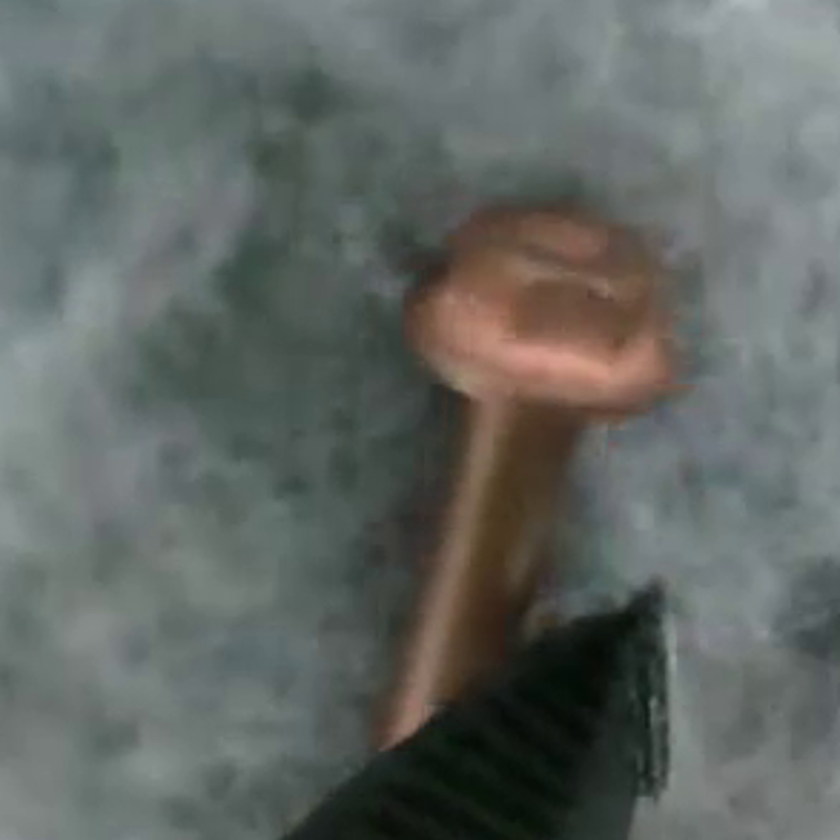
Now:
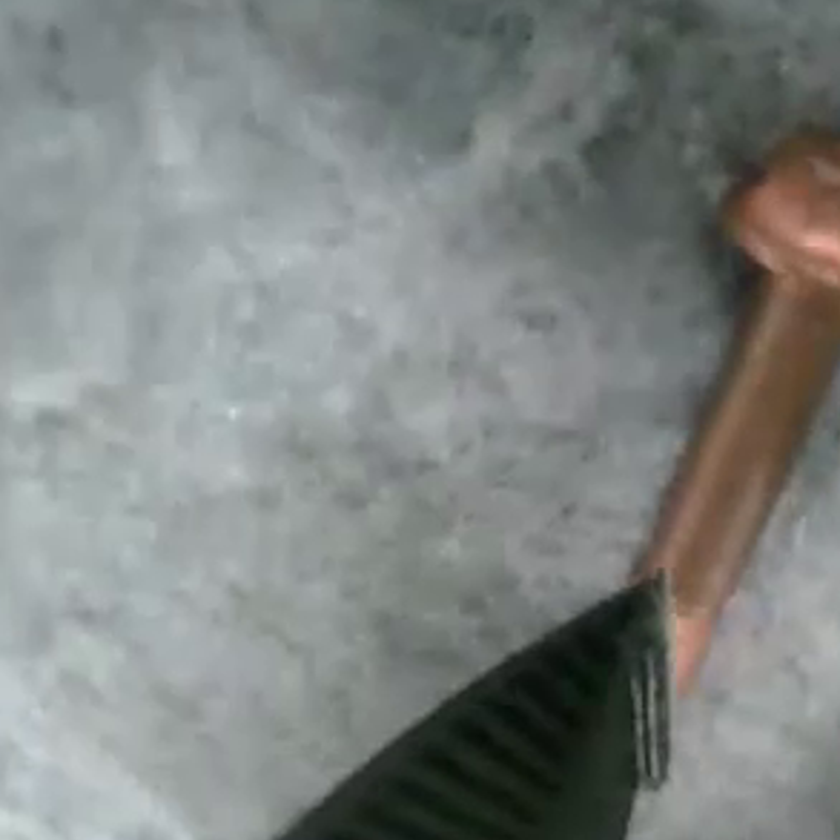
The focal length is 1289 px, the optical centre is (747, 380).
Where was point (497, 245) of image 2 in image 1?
[126, 413]
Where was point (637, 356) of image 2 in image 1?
[333, 498]
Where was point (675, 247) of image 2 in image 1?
[354, 363]
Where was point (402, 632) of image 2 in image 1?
out of view
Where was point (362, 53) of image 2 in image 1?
out of view
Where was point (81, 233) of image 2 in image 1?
out of view
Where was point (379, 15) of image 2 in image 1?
out of view
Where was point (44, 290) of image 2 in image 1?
out of view
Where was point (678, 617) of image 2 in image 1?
hidden
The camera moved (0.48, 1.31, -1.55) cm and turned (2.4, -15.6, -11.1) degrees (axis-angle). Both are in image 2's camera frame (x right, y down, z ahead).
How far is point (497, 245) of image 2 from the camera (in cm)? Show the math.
Same point in image 1: (126, 413)
Lens distortion: small
Corrected for the turn = (126, 413) rotated by (-2.4, 15.6, 11.1) degrees = (515, 384)
Disparity in y = 384 − 245 = 139 px
Pixels from centre = 384 − 380 = 4 px
Depth = (focal length × move down − pixels from centre × move ahead) ÷ disparity = (1289 × 1.31 − 4 × (-1.55)) ÷ 139 = (1688.59 − (-6.2)) ÷ 139 = 1694.79 ÷ 139 = 12.2 cm
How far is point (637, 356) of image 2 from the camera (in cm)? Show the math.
Same point in image 1: (333, 498)
Lens distortion: small
Corrected for the turn = (333, 498) rotated by (-2.4, 15.6, 11.1) degrees = (675, 500)
Disparity in y = 500 − 356 = 144 px
Pixels from centre = 500 − 380 = 120 px
Depth = (focal length × move down − pixels from centre × move ahead) ÷ disparity = (1289 × 1.31 − 120 × (-1.55)) ÷ 144 = (1688.59 − (-186)) ÷ 144 = 1874.59 ÷ 144 = 13.0 cm
